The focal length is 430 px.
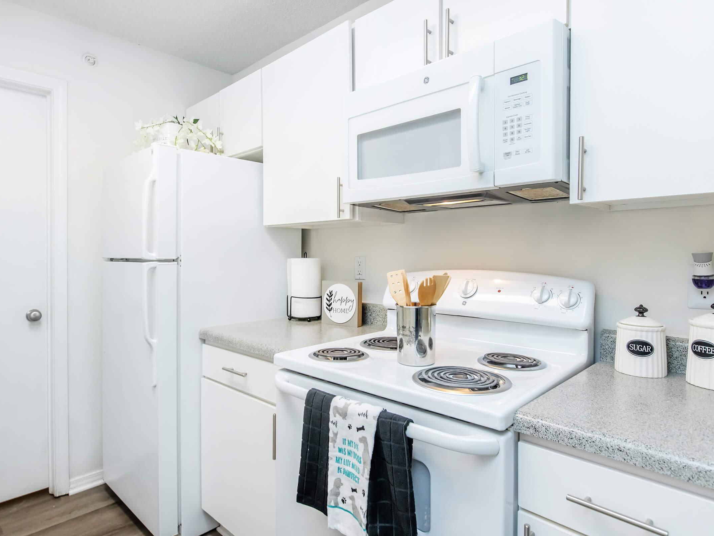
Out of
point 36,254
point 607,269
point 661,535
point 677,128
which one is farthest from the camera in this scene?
point 36,254

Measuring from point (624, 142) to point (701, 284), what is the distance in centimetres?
49

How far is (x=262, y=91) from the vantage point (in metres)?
2.06

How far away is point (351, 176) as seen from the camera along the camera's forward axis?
155 cm

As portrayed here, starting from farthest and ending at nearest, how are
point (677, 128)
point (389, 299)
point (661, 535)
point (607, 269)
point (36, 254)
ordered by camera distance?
1. point (36, 254)
2. point (389, 299)
3. point (607, 269)
4. point (677, 128)
5. point (661, 535)

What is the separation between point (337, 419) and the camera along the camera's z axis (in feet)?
3.52

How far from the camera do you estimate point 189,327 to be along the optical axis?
6.13ft

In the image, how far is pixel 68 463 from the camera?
7.20 feet

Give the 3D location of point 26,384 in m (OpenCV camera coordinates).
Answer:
(-1.67, 0.59, 2.12)

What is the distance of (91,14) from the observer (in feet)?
6.98

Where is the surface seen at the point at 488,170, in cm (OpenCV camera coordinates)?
(37, -27, 121)

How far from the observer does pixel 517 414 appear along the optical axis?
91 cm

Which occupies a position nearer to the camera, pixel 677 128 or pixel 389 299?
pixel 677 128

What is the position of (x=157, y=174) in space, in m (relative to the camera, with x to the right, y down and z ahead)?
(-0.84, -0.39, 1.77)

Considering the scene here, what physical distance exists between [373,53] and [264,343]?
115cm

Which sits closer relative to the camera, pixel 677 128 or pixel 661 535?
pixel 661 535

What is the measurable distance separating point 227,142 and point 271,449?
1.57 meters

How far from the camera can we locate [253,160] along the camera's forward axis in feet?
7.68

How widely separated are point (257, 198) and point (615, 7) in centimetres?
157

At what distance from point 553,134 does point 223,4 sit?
176 centimetres

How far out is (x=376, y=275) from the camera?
205cm

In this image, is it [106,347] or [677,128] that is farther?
[106,347]

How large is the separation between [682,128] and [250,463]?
1696mm
